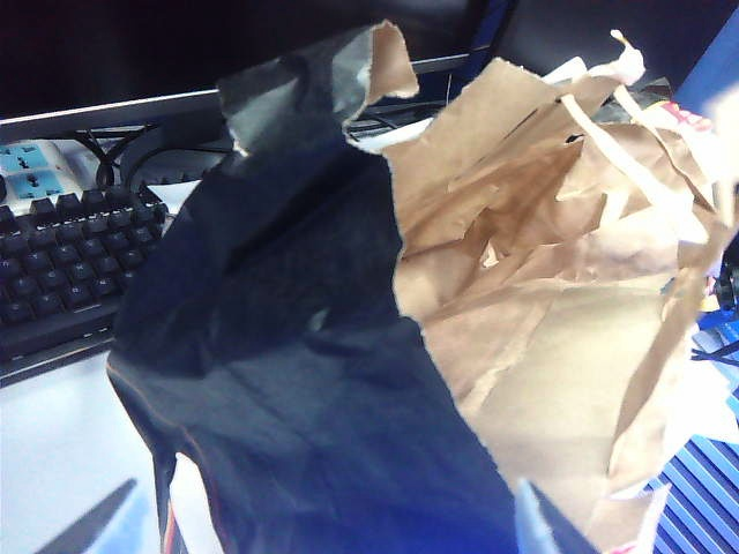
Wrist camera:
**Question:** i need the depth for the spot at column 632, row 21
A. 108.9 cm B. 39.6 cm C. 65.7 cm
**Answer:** C. 65.7 cm

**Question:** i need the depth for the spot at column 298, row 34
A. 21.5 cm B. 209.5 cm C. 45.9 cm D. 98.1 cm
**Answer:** C. 45.9 cm

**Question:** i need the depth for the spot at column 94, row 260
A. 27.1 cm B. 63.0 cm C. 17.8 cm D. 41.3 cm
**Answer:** D. 41.3 cm

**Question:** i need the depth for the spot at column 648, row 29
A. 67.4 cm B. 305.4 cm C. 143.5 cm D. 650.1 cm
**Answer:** A. 67.4 cm

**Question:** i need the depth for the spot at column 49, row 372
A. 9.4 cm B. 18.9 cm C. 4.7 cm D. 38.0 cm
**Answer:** D. 38.0 cm

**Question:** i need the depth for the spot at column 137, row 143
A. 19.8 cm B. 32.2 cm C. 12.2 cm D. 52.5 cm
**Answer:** D. 52.5 cm

